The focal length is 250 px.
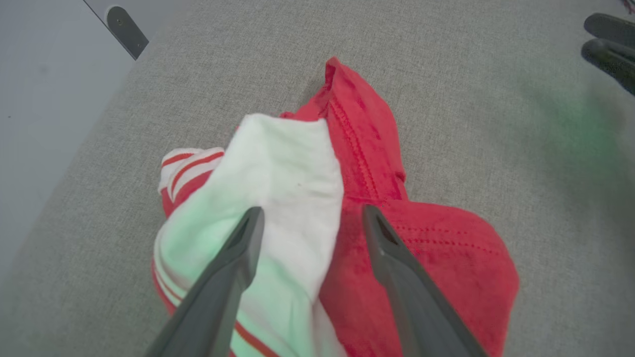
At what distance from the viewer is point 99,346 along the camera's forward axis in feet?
0.41

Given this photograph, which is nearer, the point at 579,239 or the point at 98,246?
the point at 98,246

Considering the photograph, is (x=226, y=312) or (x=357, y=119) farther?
(x=357, y=119)

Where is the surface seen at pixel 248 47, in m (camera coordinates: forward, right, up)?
(0.208, -0.057, 0.109)

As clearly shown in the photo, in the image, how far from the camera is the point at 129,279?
0.14 metres

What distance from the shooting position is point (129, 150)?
0.17 metres

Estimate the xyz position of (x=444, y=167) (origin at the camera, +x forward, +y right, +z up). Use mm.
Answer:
(183, 95, 8)

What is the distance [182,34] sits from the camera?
210 millimetres

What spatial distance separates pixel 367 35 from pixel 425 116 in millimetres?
91

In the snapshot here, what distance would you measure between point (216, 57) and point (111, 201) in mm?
132

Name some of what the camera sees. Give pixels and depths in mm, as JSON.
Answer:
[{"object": "garment", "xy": [378, 164], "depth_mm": 128}]

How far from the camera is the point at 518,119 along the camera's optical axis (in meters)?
0.20

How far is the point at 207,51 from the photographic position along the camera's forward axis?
8.04 inches

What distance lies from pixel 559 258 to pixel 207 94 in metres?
0.29

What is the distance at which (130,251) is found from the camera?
0.14 m

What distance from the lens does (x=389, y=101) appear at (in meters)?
0.20

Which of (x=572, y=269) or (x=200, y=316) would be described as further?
(x=572, y=269)

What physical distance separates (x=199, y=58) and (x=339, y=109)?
14.0cm
